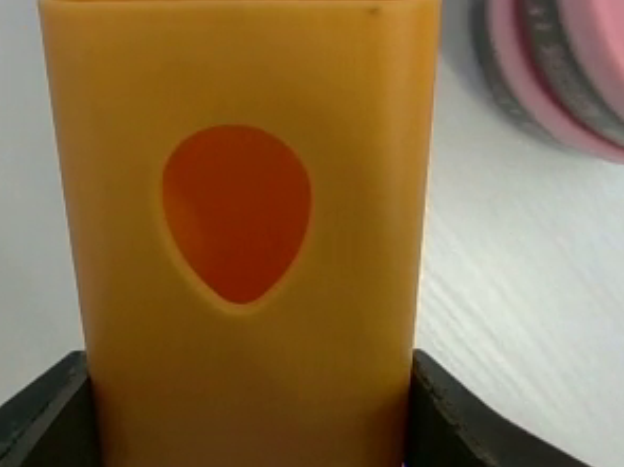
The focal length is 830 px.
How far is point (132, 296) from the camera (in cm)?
11.8
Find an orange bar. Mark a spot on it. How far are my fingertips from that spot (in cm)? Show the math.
Where the fingertips would meet: at (246, 374), depth ~ 14.9 cm
Orange bar: at (242, 108), depth ~ 10.7 cm
Forward = object depth - fingertip depth = 10.7 - 14.9 = -4.2 cm
Right of the fingertips ~ -0.1 cm
Down from the fingertips ~ -4.0 cm
Distance = sqrt(forward**2 + right**2 + down**2) = sqrt((-4.2)**2 + (-0.1)**2 + (-4.0)**2) = 5.8 cm
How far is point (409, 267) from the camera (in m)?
0.12
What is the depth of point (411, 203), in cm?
11.4
